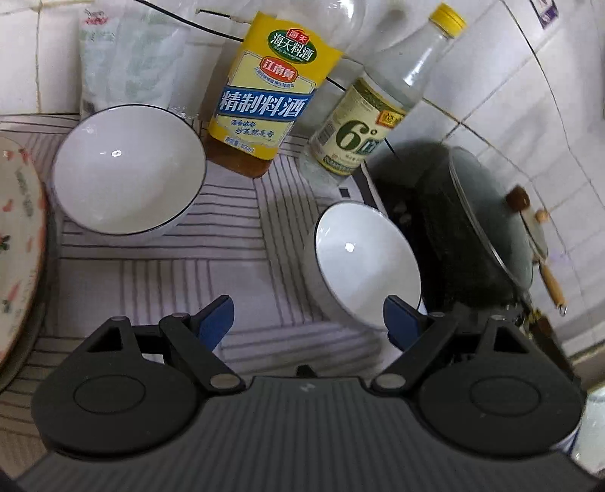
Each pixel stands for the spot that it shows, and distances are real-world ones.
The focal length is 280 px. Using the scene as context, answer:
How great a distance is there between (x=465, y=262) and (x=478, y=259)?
0.020 meters

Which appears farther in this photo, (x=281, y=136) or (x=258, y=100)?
(x=281, y=136)

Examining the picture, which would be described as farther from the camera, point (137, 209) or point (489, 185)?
point (489, 185)

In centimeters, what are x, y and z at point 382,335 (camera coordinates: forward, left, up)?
(27.5, -8.0, -10.1)

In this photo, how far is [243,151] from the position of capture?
259 mm

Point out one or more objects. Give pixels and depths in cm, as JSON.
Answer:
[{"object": "cooking-wine bottle", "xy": [264, 102], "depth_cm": 21.4}, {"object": "dark lidded pot", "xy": [484, 226], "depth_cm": 29.8}, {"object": "larger-looking bowl", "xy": [129, 170], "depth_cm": 19.7}, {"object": "vinegar bottle", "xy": [363, 125], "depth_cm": 25.9}, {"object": "plastic packet", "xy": [124, 64], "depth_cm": 16.1}]

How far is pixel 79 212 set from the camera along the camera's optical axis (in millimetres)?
148

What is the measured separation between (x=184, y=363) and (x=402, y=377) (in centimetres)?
5.8

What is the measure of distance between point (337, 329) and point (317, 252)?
0.304ft

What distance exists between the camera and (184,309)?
0.193 meters

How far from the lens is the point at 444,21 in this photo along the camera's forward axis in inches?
6.77

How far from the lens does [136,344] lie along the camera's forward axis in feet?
0.228

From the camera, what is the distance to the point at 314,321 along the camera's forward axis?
246mm

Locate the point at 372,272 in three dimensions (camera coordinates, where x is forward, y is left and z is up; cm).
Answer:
(27.3, -6.6, -3.4)

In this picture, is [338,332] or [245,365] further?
[338,332]

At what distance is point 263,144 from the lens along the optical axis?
250mm

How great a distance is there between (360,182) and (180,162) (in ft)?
0.849

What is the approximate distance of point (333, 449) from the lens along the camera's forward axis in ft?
0.135
